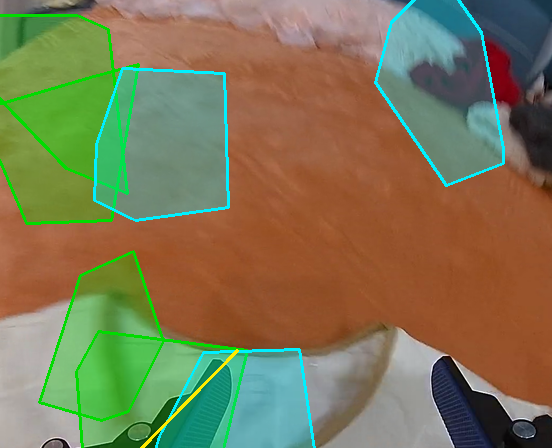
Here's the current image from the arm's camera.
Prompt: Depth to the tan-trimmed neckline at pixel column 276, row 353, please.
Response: Approx. 7.2 inches

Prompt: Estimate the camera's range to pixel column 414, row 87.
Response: Approx. 31.4 inches

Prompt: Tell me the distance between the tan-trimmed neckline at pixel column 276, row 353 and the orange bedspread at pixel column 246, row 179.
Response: Approx. 6.8 inches

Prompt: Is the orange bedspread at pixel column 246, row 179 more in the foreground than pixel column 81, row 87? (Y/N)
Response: Y

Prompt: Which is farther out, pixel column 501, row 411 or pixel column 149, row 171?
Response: Pixel column 149, row 171

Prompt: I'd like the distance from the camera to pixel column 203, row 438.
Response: Approx. 3.1 inches

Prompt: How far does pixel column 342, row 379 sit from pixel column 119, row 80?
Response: Approx. 18.5 inches

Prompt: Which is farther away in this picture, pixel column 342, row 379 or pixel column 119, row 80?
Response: Pixel column 119, row 80

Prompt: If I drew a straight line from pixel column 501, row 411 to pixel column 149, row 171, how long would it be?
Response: Approx. 11.8 inches

